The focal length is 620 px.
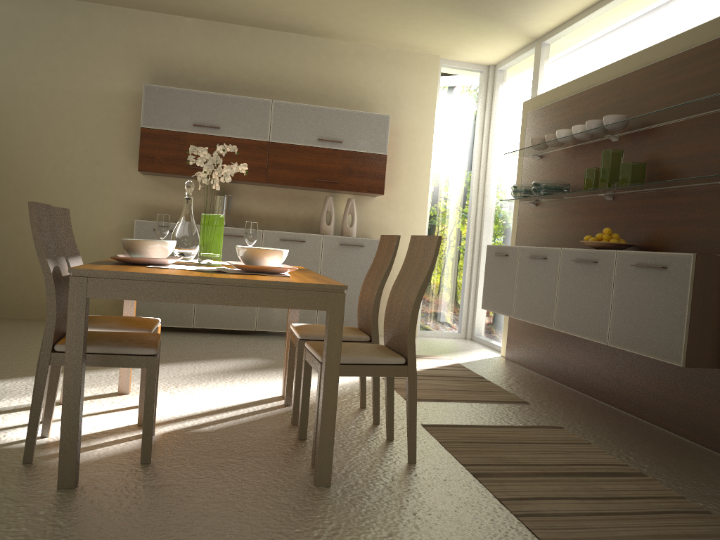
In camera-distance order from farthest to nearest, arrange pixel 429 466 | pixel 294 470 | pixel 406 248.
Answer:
pixel 406 248 > pixel 429 466 > pixel 294 470

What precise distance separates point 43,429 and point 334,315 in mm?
1428

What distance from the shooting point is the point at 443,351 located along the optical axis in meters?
5.90

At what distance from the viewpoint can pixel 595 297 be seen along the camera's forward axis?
3.86 meters

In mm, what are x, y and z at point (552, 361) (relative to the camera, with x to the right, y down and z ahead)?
(1524, 727, 4942)

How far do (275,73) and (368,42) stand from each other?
3.29 ft

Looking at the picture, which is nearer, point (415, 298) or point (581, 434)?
point (415, 298)

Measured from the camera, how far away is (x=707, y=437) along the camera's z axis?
3356 millimetres

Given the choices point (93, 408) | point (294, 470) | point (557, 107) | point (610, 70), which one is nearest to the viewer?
point (294, 470)

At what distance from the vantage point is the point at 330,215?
6.21 meters

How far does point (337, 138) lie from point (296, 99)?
652mm

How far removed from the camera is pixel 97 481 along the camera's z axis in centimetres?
231

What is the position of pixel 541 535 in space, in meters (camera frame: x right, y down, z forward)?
(0.62, 0.91, 2.14)

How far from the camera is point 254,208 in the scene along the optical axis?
6.23 metres

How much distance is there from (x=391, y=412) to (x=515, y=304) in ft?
7.05

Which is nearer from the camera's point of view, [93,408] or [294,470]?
[294,470]

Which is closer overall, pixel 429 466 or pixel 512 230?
pixel 429 466

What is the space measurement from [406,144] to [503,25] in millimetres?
1522

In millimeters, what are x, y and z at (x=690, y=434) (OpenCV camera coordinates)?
(1842, 916, 3480)

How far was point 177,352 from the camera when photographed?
486 centimetres

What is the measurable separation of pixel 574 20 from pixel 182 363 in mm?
4203

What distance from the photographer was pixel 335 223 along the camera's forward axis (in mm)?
6418

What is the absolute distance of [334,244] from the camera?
608 centimetres
